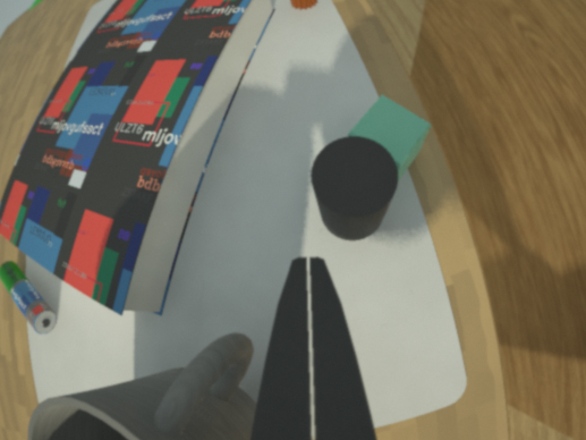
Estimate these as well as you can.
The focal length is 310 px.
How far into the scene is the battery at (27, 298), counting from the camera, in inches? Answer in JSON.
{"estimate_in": 6.0}
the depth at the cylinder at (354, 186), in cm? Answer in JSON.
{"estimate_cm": 11.0}
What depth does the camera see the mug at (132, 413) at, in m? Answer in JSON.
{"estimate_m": 0.074}
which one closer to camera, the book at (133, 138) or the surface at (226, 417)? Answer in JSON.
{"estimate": "surface at (226, 417)"}
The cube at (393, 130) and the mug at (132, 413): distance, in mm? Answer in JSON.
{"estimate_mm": 151}
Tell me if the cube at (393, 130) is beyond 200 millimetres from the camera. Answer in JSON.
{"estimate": false}
